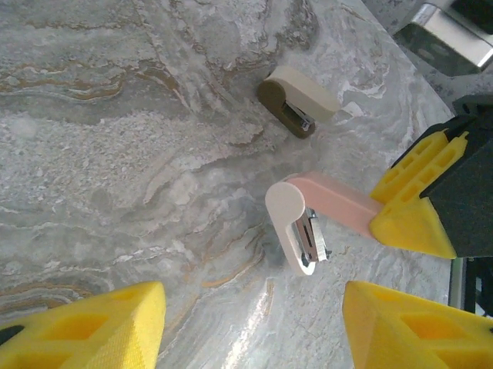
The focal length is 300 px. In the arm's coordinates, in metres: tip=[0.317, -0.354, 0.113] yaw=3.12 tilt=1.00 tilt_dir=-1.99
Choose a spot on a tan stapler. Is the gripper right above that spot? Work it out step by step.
Tan stapler: pixel (298, 101)
Going straight down, the gripper lands at: (166, 311)
Gap right in the image ≈ 0.082 m
Gap up in the image ≈ 0.161 m
Image right, in the arm's axes = (cos(yaw), sin(yaw)) = (cos(3.12), sin(3.12)) = (-1.000, 0.022)
Image up, in the arm's axes = (-sin(yaw), cos(yaw)) = (-0.022, -1.000)
Move = gap right × image right + gap up × image up = 0.082 × (-1.000, 0.022) + 0.161 × (-0.022, -1.000) = (-0.086, -0.159) m
Target = tip + move = (0.317, -0.354) + (-0.086, -0.159) = (0.231, -0.513) m
Distance to move = √((-0.086)² + (-0.159)²) = 0.181 m
Lined up (within 0.02 m)? 0.181 ≥ 0.02, so no
